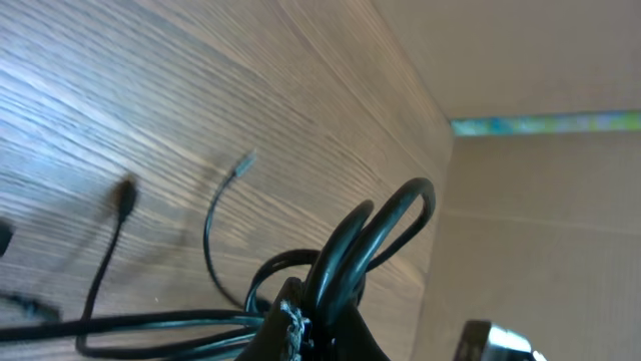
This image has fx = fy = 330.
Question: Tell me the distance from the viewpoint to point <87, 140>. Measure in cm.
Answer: Roughly 25.8 centimeters.

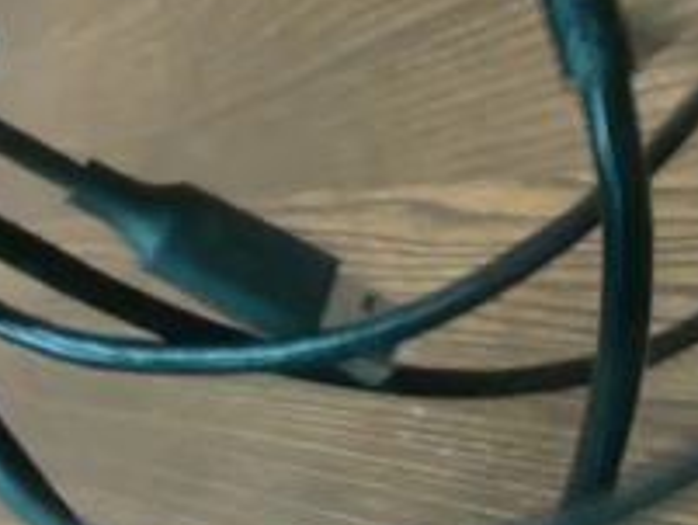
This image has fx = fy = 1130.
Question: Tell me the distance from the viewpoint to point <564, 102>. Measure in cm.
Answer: Roughly 38.4 centimeters.

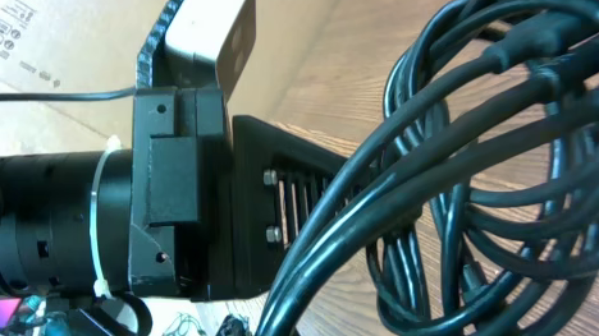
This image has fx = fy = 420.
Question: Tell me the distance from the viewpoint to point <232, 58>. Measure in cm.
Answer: Roughly 17.7 centimeters.

